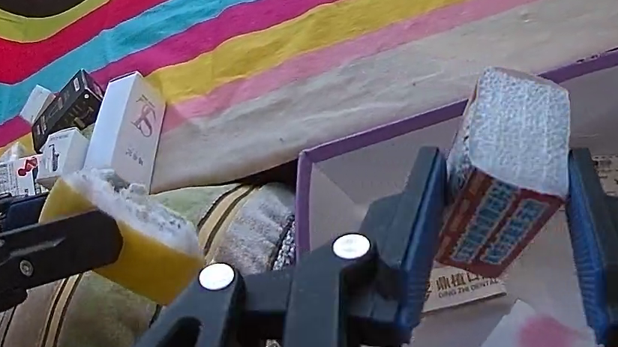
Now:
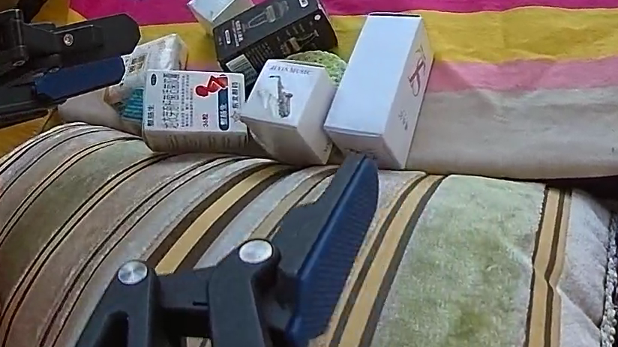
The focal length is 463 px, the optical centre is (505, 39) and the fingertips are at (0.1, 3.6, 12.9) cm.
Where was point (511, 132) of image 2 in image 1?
[212, 147]
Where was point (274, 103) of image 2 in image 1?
[50, 163]
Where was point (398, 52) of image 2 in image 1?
[121, 105]
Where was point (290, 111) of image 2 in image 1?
[58, 166]
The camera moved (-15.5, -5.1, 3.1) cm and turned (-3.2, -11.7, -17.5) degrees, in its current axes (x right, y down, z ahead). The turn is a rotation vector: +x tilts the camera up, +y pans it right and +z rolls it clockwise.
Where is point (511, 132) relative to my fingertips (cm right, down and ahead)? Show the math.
Same point in image 1: (212, 147)
Lens distortion: too large to triangulate
Depth by eye ≈ 26.5 cm
Right of the camera = (x − centre x) × depth ÷ focal length = (511 − 505) × 26.5 ÷ 463 = 0.3 cm
Down from the camera = (y − centre y) × depth ÷ focal length = (132 − 39) × 26.5 ÷ 463 = 5.3 cm
From the fingertips = (right, down, depth) − fingertips = (0.3, 5.3, 26.5) − (0.1, 3.6, 12.9) = (0.2, 1.7, 13.6) cm
Between the fingers? no
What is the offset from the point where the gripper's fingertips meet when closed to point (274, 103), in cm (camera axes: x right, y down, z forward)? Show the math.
Same point in image 1: (50, 163)
Lens distortion: too large to triangulate
Depth by eye ≈ 21.9 cm
Right of the camera ≈ -12.1 cm
Down from the camera ≈ 3.4 cm
From the fingertips = (right, down, depth) − fingertips = (-12.1, 3.4, 21.9) − (0.1, 3.6, 12.9) = (-12.2, -0.2, 9.0) cm
Between the fingers? no
